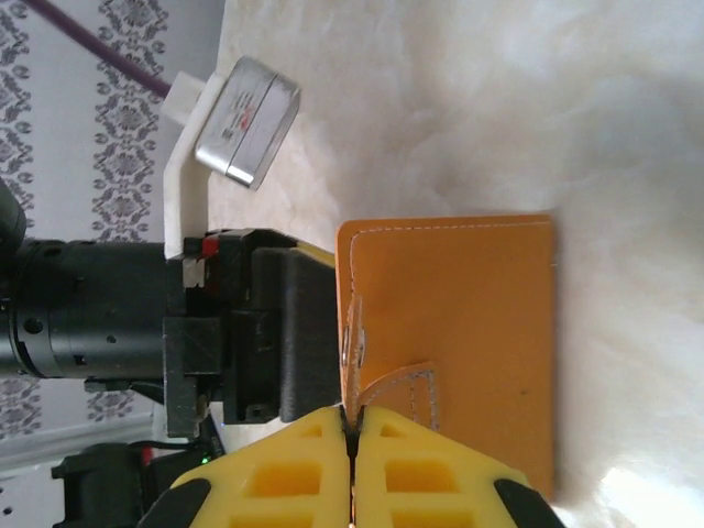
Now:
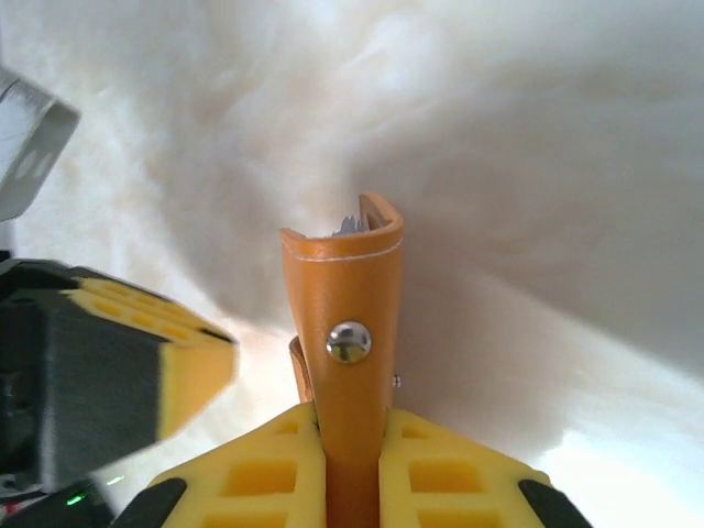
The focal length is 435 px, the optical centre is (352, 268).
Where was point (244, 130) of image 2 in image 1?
[432, 164]
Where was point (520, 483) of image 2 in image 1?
on the gripper
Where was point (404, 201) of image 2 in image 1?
[594, 253]
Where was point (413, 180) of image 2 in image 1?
[608, 235]
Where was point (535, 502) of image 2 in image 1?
on the gripper
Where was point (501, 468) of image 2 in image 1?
on the gripper
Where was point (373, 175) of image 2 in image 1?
[563, 224]
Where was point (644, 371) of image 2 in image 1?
out of view
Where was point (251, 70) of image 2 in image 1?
[449, 112]
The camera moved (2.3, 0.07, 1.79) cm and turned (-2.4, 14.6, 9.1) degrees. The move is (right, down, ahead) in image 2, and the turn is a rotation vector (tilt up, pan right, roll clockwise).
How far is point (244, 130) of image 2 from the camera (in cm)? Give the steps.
Same point in image 1: (432, 164)
Lens distortion: small
Corrected for the turn = (432, 164) rotated by (2.4, -14.6, -9.1) degrees = (302, 143)
Disparity in x = 302 - 244 = 58 px
Pixels from centre = 302 - 352 = -50 px
Depth = (focal length * move right - pixels from centre * move ahead) / disparity = (435 * 2.3 - (-50) * 1.79) / 58 = (1000.5 - (-89.5)) / 58 = 1090 / 58 = 18.8 cm
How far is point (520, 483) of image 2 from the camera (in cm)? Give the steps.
Same point in image 1: it moves with the camera, so can't triangulate
Depth by eye: about 6.2 cm
